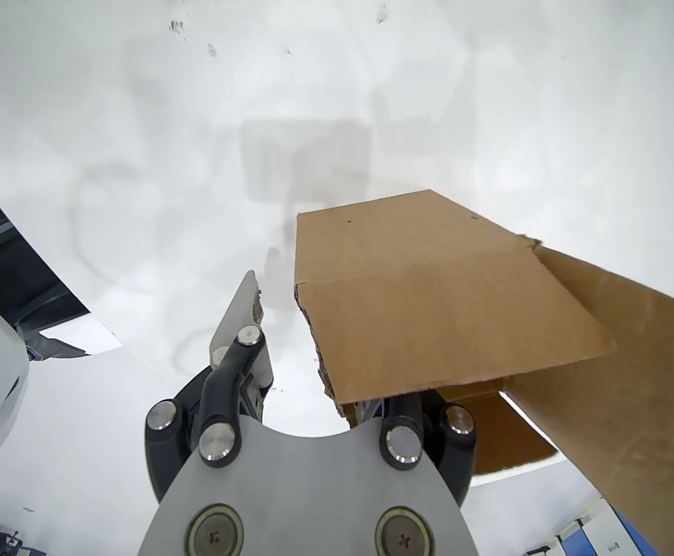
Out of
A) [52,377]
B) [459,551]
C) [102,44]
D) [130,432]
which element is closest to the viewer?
[459,551]

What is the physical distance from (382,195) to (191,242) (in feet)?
0.389

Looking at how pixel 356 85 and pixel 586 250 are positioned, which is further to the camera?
pixel 586 250

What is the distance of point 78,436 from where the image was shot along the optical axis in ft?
4.764

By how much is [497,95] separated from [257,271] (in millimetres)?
169

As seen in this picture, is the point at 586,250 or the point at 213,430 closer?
the point at 213,430

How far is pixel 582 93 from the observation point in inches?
4.66

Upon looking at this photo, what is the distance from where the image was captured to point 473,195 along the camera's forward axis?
148 millimetres

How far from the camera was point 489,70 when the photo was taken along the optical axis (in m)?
0.114

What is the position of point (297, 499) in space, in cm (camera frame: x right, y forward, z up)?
(-0.5, 5.0, -4.5)

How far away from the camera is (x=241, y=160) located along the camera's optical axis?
0.133 meters

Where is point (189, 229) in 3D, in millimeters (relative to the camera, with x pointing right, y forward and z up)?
(-81, 152, 27)

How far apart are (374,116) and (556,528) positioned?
6.013 m

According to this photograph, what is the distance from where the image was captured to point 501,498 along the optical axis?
241.0 cm

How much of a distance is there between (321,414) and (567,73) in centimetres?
31.4

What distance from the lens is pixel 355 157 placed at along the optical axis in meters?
0.134

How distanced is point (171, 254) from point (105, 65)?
0.328ft

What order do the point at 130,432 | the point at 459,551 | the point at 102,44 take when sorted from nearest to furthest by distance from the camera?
the point at 459,551 → the point at 102,44 → the point at 130,432

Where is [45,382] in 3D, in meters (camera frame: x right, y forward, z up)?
(-1.418, 1.216, -0.539)

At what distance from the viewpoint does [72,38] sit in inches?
3.93

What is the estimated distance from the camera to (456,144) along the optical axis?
0.132m

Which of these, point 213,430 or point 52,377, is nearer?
point 213,430

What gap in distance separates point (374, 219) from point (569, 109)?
0.417 feet
